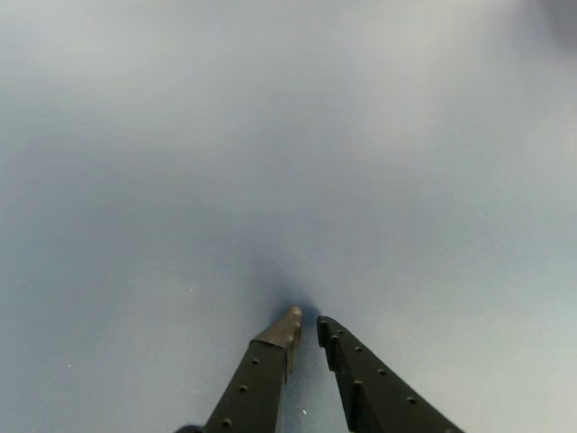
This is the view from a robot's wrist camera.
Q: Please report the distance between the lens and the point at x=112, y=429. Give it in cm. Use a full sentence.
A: Relative to the camera, the point at x=112, y=429 sits at a depth of 11.4 cm.
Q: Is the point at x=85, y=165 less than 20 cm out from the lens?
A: yep
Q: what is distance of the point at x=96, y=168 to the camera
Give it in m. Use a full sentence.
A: The range from the camera to the point at x=96, y=168 is 0.120 m.
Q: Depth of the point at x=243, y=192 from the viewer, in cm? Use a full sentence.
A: From the viewpoint of this photo, the point at x=243, y=192 is 12.2 cm away.
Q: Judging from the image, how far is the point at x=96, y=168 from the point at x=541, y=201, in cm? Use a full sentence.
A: Between the point at x=96, y=168 and the point at x=541, y=201, the distance is 21.5 cm.
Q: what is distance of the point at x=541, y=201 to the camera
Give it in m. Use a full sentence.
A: The depth of the point at x=541, y=201 is 0.129 m.
